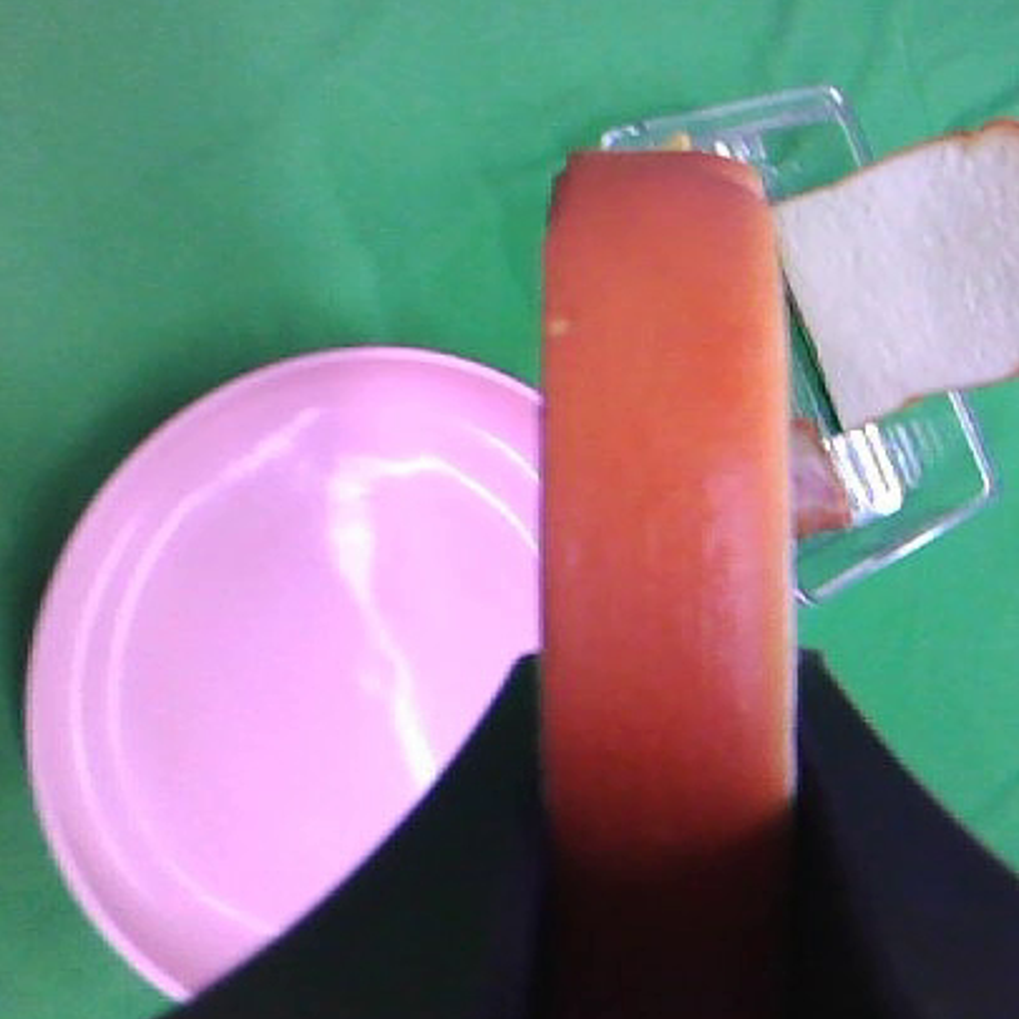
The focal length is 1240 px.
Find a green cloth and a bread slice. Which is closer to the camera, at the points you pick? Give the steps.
Green cloth: pixel (200, 127), depth ≈ 41.7 cm
Bread slice: pixel (944, 267), depth ≈ 50.2 cm
Depths: 41.7 < 50.2
Answer: green cloth
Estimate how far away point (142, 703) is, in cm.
35.6
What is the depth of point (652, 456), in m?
0.088
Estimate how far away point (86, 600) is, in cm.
34.2
